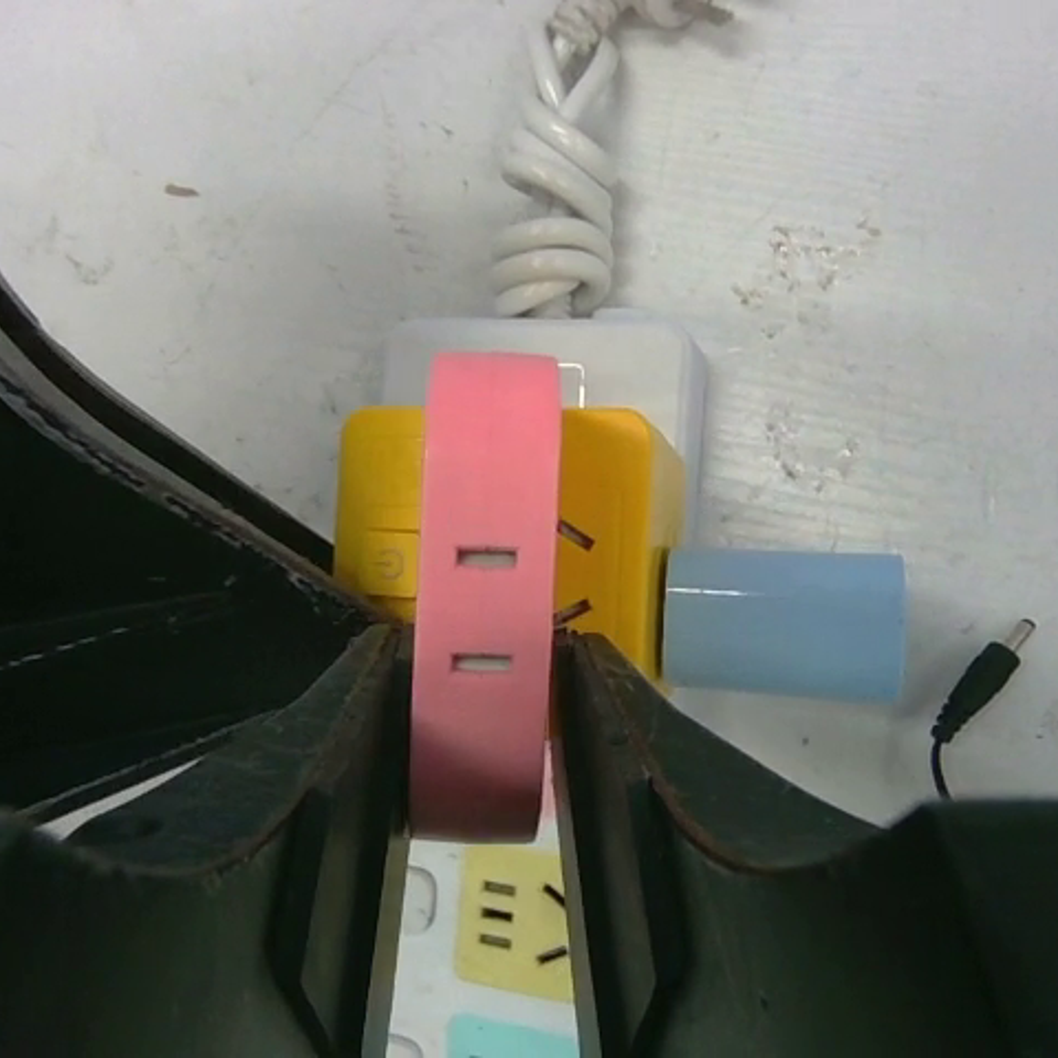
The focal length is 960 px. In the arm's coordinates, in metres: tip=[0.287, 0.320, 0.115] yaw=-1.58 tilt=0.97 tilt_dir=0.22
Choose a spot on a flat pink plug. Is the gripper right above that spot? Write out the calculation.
Flat pink plug: pixel (483, 596)
Spot straight below the gripper: (617, 621)
Offset right in the picture ≈ 0.011 m, after correcting for the viewing angle (in raw pixels, the point is left of the landing spot)
Offset up in the picture ≈ 0.007 m
Picture right, in the arm's axes = (cos(yaw), sin(yaw)) = (cos(-1.58), sin(-1.58)) = (-0.009, -1.000)
Picture up, in the arm's axes = (-sin(yaw), cos(yaw)) = (1.000, -0.009)
Move = offset right × picture right + offset up × picture up = 0.011 × (-0.009, -1.000) + 0.007 × (1.000, -0.009) = (0.007, -0.011) m
New position = tip + move = (0.287, 0.320) + (0.007, -0.011) = (0.294, 0.309) m
Length of the move = √(0.007² + (-0.011)²) = 0.013 m
Lined up (within 0.02 m)? 0.013 < 0.02, so yes
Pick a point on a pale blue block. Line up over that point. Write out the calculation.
Pale blue block: pixel (787, 624)
Spot straight below the gripper: (617, 621)
Offset right in the picture ≈ 0.045 m
Offset up in the picture ≈ 0.002 m
Picture right, in the arm's axes = (cos(yaw), sin(yaw)) = (cos(-1.58), sin(-1.58)) = (-0.009, -1.000)
Picture up, in the arm's axes = (-sin(yaw), cos(yaw)) = (1.000, -0.009)
Move = offset right × picture right + offset up × picture up = 0.045 × (-0.009, -1.000) + 0.002 × (1.000, -0.009) = (0.002, -0.045) m
New position = tip + move = (0.287, 0.320) + (0.002, -0.045) = (0.289, 0.275) m
Length of the move = √(0.002² + (-0.045)²) = 0.045 m
Already lined up (within 0.02 m)? 0.045 ≥ 0.02, so no
